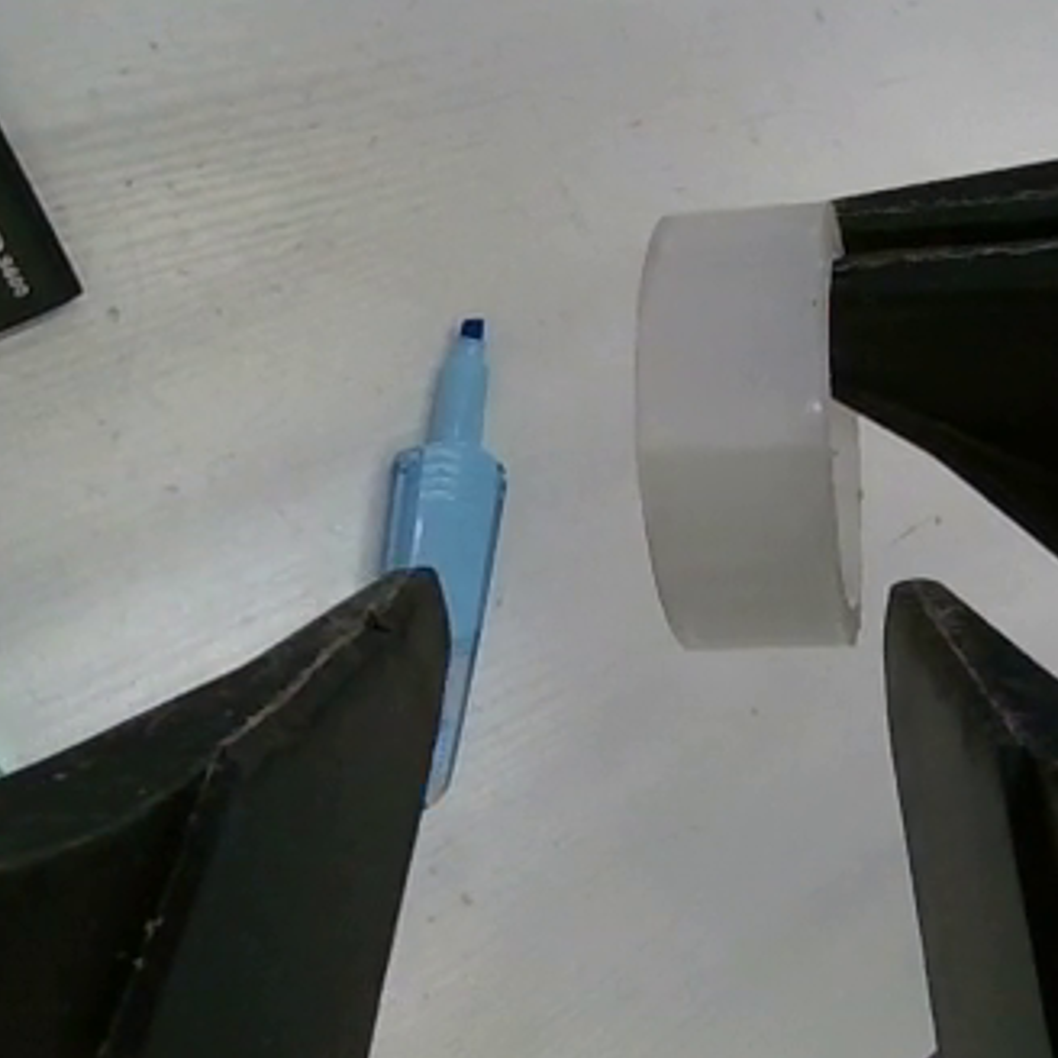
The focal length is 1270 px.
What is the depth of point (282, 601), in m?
0.284
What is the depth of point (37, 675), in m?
0.255
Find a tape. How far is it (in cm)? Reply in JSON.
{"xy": [746, 433], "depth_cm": 13.1}
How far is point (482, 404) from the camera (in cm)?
30.4
